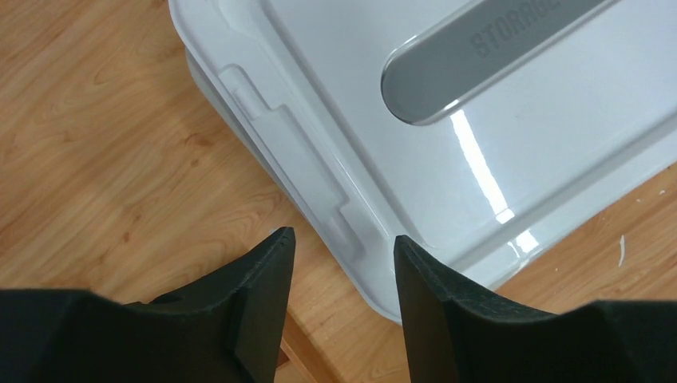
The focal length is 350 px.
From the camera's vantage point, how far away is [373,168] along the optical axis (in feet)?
0.560

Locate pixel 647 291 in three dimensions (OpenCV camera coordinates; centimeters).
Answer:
(32.8, 10.5, 37.0)

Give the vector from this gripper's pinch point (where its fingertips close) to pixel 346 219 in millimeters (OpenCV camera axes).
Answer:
(2, -6, 25)

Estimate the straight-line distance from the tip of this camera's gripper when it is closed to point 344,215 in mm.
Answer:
25

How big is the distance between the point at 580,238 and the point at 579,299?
0.225ft

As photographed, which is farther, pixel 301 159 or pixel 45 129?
pixel 45 129

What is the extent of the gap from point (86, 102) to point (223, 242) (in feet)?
0.559

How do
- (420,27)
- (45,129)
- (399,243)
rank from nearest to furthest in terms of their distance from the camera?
(399,243)
(420,27)
(45,129)

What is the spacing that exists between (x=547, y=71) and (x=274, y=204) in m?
0.239

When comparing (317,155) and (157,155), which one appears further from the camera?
(157,155)

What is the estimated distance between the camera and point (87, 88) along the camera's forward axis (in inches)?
11.65

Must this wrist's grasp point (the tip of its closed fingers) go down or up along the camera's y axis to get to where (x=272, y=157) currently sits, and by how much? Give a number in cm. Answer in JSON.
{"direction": "up", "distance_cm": 3.7}

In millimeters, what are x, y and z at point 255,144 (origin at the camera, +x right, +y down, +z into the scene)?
(-44, -25, 170)

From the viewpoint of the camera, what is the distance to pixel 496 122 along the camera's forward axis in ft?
0.556

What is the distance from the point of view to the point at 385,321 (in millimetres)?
353

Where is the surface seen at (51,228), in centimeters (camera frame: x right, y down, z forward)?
(-26.9, 3.1, 31.3)

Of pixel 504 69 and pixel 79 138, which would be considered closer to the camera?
pixel 504 69

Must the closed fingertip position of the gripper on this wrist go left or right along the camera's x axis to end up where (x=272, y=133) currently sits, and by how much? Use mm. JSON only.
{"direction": "left", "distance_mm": 34}

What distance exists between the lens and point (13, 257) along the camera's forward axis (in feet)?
1.030

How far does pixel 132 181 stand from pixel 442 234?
0.280 metres

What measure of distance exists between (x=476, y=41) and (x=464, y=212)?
0.272 feet

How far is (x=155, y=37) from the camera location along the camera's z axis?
11.58 inches

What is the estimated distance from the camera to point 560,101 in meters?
0.171

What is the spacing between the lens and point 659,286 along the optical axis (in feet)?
1.213

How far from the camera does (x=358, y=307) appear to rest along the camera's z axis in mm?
348

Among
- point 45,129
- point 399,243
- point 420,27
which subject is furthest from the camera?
point 45,129

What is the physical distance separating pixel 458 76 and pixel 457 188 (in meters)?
0.054
